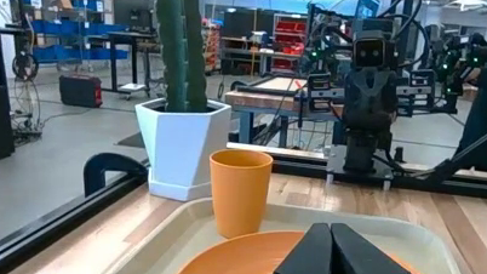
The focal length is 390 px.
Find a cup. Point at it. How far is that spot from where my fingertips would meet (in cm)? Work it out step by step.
Where the fingertips would meet: pixel (333, 243), depth ≈ 11.0 cm
Cup: pixel (241, 169), depth ≈ 46.1 cm
Forward = object depth - fingertip depth = 46.1 - 11.0 = 35.1 cm
Right of the fingertips ≈ -7.5 cm
Down from the fingertips ≈ -2.5 cm
Total distance = √(forward² + right² + down²) = √(35.1² + (-7.5)² + (-2.5)²) = 36.0 cm
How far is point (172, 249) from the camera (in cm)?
47.0
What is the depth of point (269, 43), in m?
4.963
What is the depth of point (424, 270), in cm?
47.1
